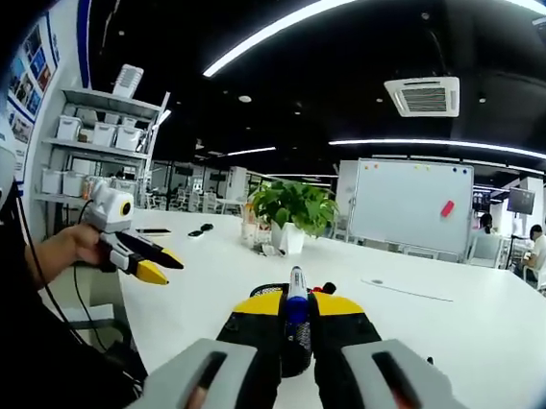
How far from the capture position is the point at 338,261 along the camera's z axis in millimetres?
749

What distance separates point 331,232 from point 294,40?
3.669 meters

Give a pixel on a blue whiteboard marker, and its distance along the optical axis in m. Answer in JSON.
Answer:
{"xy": [297, 299], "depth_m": 0.104}

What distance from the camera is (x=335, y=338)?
61mm

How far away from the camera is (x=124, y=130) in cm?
160.3

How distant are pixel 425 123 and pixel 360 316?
3906 mm

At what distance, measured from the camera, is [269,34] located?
4.971 ft

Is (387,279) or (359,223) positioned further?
(359,223)

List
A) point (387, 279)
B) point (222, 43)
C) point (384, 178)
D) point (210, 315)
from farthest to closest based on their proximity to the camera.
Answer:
point (222, 43) → point (384, 178) → point (387, 279) → point (210, 315)

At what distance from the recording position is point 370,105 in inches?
106.05

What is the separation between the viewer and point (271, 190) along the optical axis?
2.681 ft

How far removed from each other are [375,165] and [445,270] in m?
0.951

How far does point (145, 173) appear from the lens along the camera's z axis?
1.798 metres

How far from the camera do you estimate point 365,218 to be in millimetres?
1377

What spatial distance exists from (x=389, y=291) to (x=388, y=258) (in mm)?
450

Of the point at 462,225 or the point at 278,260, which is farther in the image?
the point at 462,225

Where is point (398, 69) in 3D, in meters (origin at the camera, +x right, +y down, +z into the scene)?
(1.503, -1.676, 1.717)

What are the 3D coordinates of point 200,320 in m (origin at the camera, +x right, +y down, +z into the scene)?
(-0.122, 0.188, 0.277)
